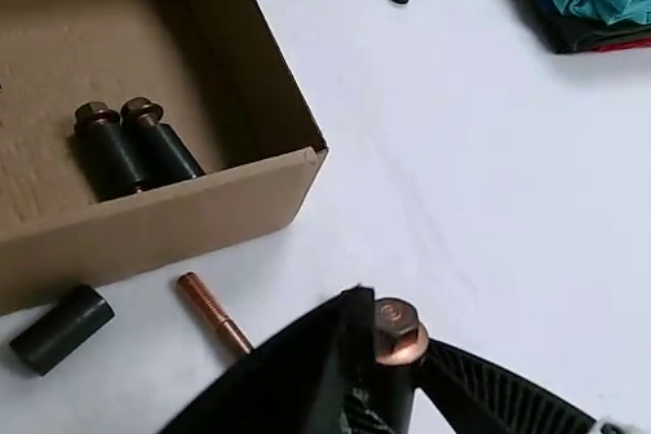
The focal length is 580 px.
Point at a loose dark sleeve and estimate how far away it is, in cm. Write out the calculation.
Pixel: (62, 330)
Endpoints: (47, 312), (76, 347)
Apparent size = sqrt((76 - 47)^2 + (347 - 312)^2) = 45 px
Actual size: about 1.7 cm
Distance = focal length * actual size / apparent size = 580 * 1.7 / 45 = 21.9 cm
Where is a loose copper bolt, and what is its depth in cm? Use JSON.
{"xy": [213, 313], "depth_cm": 25.5}
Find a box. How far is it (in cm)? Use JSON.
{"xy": [173, 226], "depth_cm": 23.6}
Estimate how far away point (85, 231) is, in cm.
20.8
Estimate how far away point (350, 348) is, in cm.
11.9
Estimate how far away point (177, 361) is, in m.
0.248
